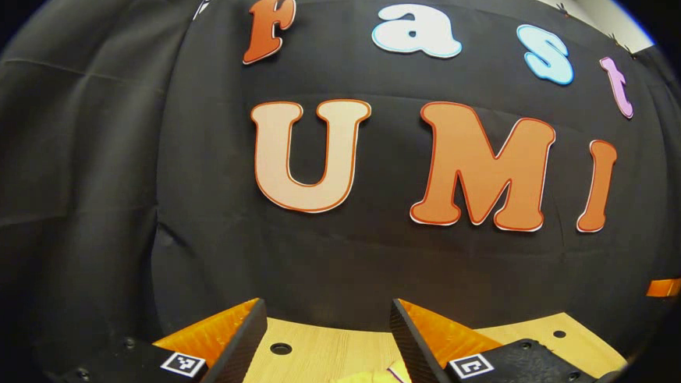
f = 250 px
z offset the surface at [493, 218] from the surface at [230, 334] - 0.398 m.
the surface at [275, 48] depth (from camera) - 0.591 m.
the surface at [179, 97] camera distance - 0.556 m.
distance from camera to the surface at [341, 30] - 0.550 m.
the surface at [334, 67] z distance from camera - 0.568 m.
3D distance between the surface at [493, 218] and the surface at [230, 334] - 0.571 m.
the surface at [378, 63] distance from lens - 0.542 m.
